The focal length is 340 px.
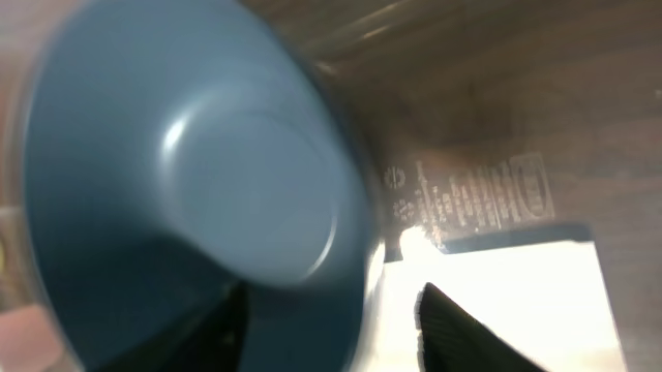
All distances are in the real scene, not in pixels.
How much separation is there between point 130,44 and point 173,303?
0.415 feet

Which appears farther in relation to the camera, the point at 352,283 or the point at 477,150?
the point at 352,283

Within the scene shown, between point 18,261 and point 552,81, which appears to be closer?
point 552,81

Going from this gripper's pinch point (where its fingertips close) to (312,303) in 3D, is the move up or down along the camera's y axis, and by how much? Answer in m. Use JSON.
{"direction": "down", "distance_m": 0.023}

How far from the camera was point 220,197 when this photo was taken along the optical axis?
0.602 feet

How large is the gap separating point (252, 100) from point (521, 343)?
6.43 inches

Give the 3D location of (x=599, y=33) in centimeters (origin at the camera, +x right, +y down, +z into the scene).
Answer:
(9.0, -5.0, 11.1)

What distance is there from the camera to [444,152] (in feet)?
0.45

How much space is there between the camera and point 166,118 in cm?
18.0

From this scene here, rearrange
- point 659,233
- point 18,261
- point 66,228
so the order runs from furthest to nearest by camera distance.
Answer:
point 18,261 > point 66,228 > point 659,233

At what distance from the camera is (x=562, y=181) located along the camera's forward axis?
12.3cm

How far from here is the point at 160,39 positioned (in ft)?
0.50

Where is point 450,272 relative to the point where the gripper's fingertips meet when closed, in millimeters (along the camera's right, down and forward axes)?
(54, 4, 52)

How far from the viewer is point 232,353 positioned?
0.09 m

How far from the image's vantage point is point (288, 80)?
158 millimetres

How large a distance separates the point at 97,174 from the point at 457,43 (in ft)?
0.59

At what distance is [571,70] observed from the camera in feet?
0.38

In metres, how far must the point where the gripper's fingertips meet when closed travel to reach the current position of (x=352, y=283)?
0.07

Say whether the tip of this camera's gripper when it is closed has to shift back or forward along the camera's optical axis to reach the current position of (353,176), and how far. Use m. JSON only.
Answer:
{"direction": "forward", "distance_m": 0.059}

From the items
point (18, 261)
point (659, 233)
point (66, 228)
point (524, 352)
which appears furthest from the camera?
point (18, 261)

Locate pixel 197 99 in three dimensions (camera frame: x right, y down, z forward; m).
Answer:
(-0.069, -0.045, 0.176)

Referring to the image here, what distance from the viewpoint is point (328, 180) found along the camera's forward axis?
160mm

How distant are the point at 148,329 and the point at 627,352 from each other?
0.20m

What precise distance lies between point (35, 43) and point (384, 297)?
12.64 inches

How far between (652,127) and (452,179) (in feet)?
0.21

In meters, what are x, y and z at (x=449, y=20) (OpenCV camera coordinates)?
(0.047, -0.064, 0.129)

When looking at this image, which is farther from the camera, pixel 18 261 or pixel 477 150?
pixel 18 261
